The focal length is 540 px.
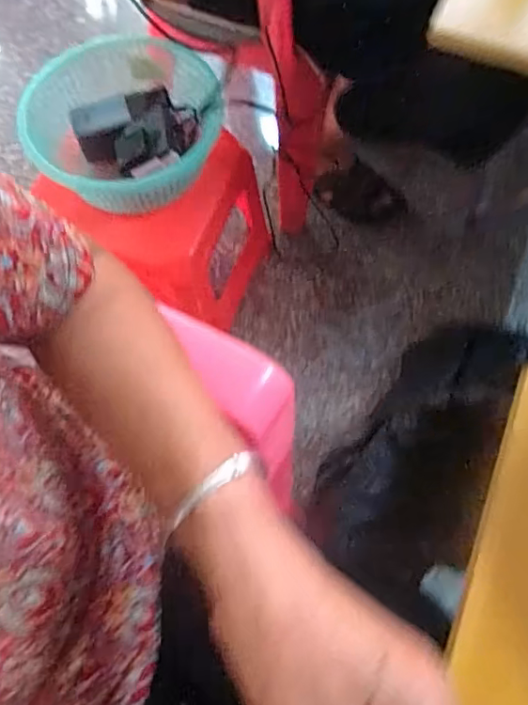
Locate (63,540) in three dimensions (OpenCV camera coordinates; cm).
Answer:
(-10.5, 9.8, 28.3)

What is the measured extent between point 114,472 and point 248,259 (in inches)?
26.91

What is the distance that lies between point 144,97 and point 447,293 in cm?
57.2

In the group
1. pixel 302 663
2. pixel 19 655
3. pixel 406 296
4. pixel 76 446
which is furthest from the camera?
pixel 406 296

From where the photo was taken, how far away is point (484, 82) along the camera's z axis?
776mm

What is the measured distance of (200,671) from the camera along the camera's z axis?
1.327 ft

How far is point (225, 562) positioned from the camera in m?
0.199

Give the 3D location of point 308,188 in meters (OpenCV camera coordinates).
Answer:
(0.081, -0.296, 0.973)

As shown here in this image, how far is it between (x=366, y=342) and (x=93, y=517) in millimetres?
678

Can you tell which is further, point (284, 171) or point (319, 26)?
point (284, 171)

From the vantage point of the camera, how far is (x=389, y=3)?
68.8cm

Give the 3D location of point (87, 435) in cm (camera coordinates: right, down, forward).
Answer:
(-12.4, 5.9, 38.1)

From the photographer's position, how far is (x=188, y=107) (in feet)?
2.432

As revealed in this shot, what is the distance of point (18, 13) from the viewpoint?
1.302m

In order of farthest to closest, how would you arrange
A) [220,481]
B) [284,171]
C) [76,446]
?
[284,171], [76,446], [220,481]

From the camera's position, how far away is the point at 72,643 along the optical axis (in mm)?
301

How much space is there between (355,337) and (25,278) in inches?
29.38

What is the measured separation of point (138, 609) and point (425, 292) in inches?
29.45

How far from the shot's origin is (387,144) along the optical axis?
898 millimetres

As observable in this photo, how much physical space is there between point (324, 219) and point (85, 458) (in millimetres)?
765

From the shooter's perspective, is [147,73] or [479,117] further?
[479,117]

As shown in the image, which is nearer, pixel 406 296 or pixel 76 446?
pixel 76 446

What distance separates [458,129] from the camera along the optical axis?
85.8cm
